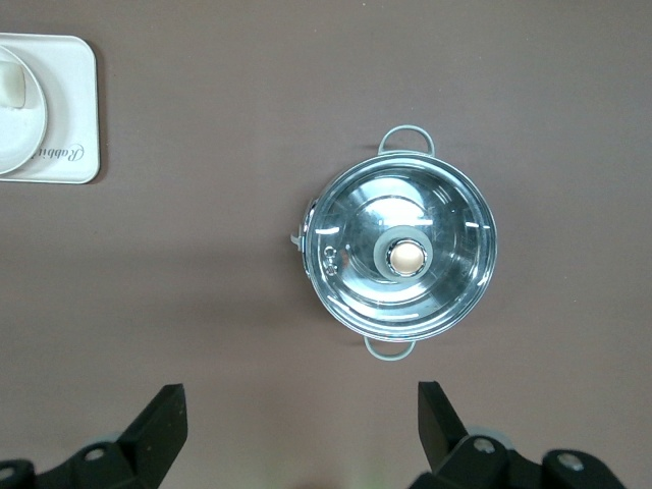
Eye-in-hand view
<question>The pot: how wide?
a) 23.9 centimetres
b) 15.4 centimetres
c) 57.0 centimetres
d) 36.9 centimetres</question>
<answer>a</answer>
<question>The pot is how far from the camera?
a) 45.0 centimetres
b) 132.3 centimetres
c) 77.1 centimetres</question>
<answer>a</answer>
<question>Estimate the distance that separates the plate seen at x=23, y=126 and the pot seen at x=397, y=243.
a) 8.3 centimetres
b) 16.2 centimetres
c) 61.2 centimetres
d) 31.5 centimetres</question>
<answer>c</answer>
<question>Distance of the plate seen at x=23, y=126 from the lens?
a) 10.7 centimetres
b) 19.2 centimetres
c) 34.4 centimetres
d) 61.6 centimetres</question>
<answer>d</answer>
